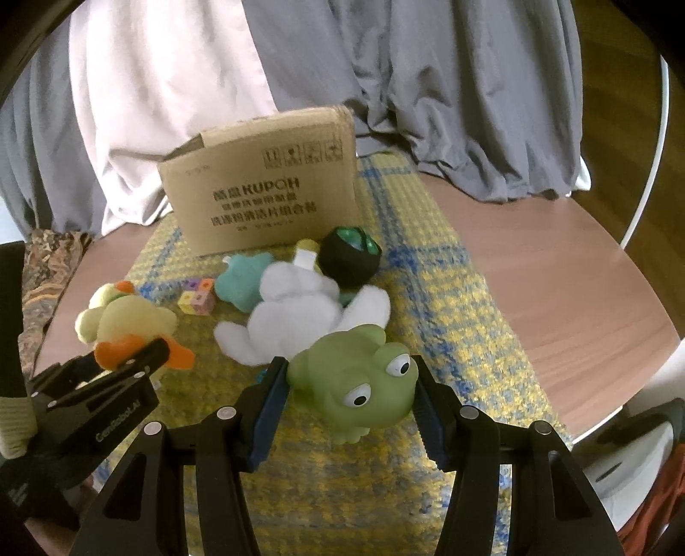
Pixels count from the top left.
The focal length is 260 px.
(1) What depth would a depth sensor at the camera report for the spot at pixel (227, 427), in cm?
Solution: 6.5
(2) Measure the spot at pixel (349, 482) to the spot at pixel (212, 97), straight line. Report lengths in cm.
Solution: 61.6
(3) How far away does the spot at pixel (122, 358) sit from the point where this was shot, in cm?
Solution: 12.3
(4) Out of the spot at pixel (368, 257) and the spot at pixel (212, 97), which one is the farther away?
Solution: spot at pixel (212, 97)
